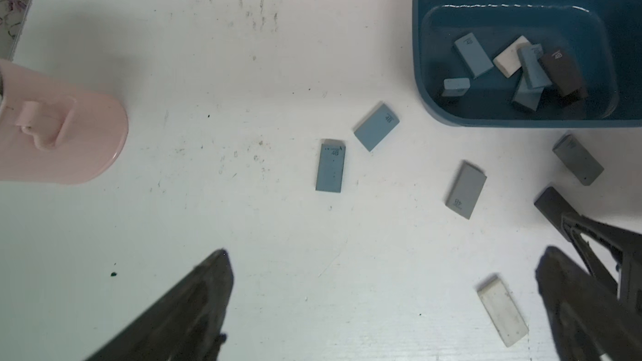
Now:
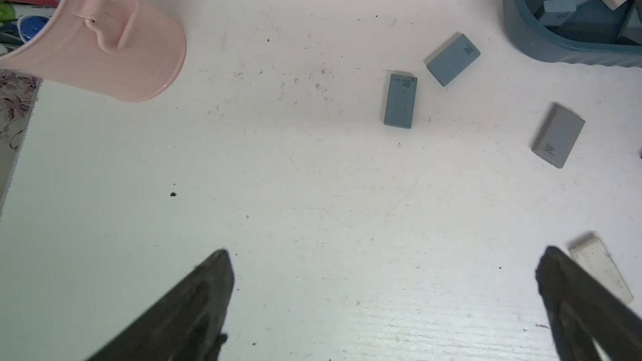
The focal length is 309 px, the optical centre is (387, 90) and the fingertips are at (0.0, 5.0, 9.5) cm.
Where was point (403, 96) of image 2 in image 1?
[332, 163]
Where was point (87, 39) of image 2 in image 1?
[23, 142]
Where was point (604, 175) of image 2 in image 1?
[505, 222]
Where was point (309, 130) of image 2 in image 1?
[247, 200]
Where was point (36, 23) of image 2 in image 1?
out of view
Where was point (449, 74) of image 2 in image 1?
[373, 141]
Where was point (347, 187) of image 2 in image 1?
[283, 252]
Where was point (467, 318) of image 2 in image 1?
out of view
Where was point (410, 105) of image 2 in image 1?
[339, 171]
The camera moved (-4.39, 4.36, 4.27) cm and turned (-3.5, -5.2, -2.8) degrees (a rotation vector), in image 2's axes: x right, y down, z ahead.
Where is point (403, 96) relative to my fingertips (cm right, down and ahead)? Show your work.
In image 1: (332, 163)
Lens distortion: small
Without the rotation = (332, 163) rotated by (3.5, 5.2, 2.8) degrees = (358, 141)
Parallax in x = 358 - 403 = -45 px
Pixels from centre = 358 - 387 = -29 px
Depth = (focal length * move right - pixels from centre * move ahead) / parallax = (309 * (-4.39) - (-29) * 4.27) / (-45) = (-1356.51 - (-123.83)) / (-45) = -1232.68 / (-45) = 27.4 cm
Right of the camera = (x - centre x) * depth / focal length = (403 - 387) * 27.4 / 309 = 1.4 cm
Down from the camera = (y - centre y) * depth / focal length = (96 - 90) * 27.4 / 309 = 0.5 cm
From the fingertips = (right, down, depth) - fingertips = (1.4, 0.5, 27.4) - (0.0, 5.0, 9.5) = (1.4, -4.5, 17.9) cm
Is that point where the fingertips would close? no
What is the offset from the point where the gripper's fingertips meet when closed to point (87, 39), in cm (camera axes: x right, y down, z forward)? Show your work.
In image 1: (23, 142)
Lens distortion: small, but non-square pixels can throw off triangulation
Estimated depth ≈ 21.7 cm
Right of the camera ≈ -21.1 cm
Down from the camera ≈ -3.3 cm
From the fingertips = (right, down, depth) - fingertips = (-21.1, -3.3, 21.7) - (0.0, 5.0, 9.5) = (-21.1, -8.3, 12.2) cm
Is that point where the fingertips would close? no
